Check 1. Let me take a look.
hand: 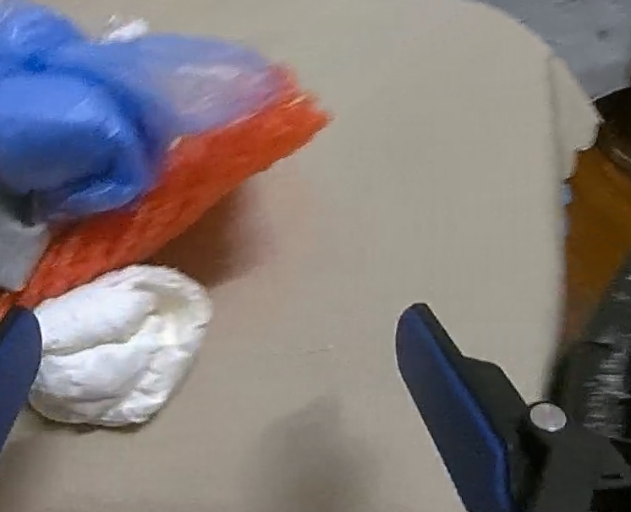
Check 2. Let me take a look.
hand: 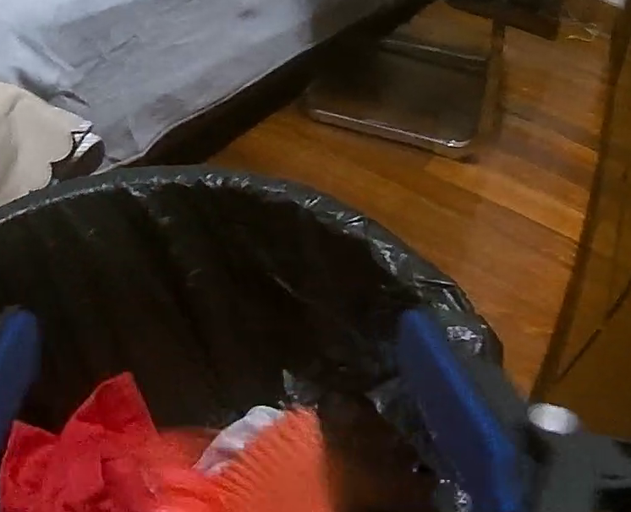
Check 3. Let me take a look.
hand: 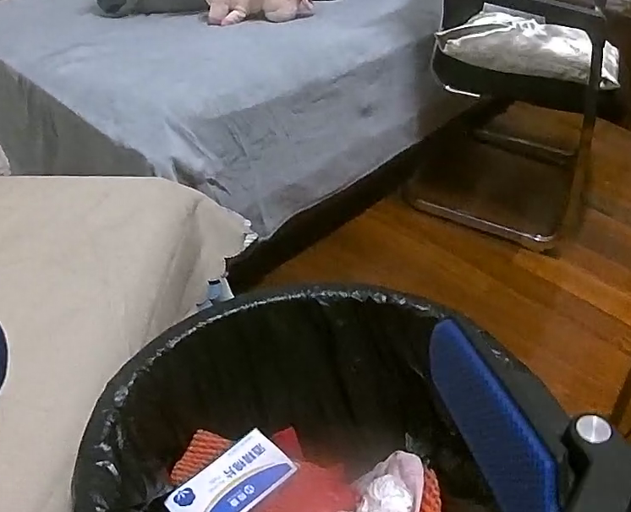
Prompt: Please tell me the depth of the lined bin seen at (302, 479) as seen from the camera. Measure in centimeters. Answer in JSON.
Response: {"answer_cm": 41.8}

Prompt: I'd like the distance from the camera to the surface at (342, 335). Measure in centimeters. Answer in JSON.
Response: {"answer_cm": 46.2}

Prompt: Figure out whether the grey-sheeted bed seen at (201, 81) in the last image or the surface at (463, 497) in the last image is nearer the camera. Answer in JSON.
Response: {"answer": "surface at (463, 497) in the last image"}

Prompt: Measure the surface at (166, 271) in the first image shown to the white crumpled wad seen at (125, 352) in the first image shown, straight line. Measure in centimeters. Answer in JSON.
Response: {"answer_cm": 2.8}

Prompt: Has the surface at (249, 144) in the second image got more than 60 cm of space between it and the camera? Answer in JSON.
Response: {"answer": true}

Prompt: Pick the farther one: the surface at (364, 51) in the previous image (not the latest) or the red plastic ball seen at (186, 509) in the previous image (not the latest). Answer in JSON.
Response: {"answer": "surface at (364, 51) in the previous image (not the latest)"}

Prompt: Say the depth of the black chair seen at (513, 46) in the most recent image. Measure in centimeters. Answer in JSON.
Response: {"answer_cm": 106.4}

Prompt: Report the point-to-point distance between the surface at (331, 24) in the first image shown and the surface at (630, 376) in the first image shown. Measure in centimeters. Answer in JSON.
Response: {"answer_cm": 29.2}

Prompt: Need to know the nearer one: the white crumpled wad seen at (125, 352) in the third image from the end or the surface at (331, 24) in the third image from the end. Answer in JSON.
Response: {"answer": "white crumpled wad seen at (125, 352) in the third image from the end"}

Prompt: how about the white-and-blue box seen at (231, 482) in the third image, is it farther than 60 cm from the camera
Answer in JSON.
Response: {"answer": false}

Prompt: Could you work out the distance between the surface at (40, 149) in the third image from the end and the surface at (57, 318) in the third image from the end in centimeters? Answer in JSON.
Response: {"answer_cm": 4.7}

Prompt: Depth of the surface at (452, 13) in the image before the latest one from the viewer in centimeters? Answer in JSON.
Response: {"answer_cm": 184.1}

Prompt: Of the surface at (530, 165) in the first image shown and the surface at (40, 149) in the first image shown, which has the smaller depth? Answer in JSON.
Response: {"answer": "surface at (40, 149) in the first image shown"}

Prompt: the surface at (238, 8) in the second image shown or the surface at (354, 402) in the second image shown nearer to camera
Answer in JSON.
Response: {"answer": "surface at (354, 402) in the second image shown"}

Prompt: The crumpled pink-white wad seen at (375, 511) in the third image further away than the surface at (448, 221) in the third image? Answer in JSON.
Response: {"answer": false}

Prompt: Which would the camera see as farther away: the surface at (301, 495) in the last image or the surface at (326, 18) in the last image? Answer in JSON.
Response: {"answer": "surface at (326, 18) in the last image"}

